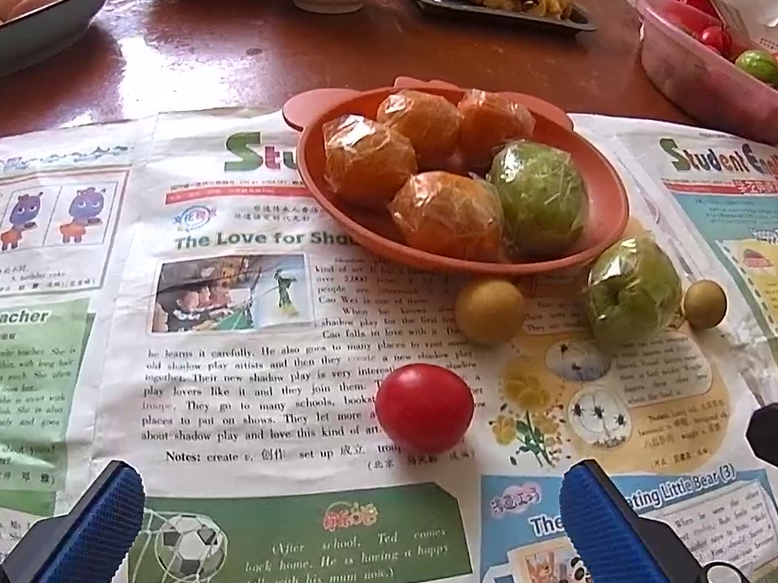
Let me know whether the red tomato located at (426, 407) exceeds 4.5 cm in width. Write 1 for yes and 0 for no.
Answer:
0
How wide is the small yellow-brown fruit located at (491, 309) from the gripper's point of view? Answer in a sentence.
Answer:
In reality, the small yellow-brown fruit located at (491, 309) is 2.6 cm wide.
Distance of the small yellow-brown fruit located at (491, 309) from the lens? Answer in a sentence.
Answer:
The distance between the lens and the small yellow-brown fruit located at (491, 309) is 17.9 cm.
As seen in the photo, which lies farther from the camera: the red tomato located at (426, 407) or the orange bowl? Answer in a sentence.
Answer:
From the camera's viewpoint, the farther of the red tomato located at (426, 407) and the orange bowl is the orange bowl.
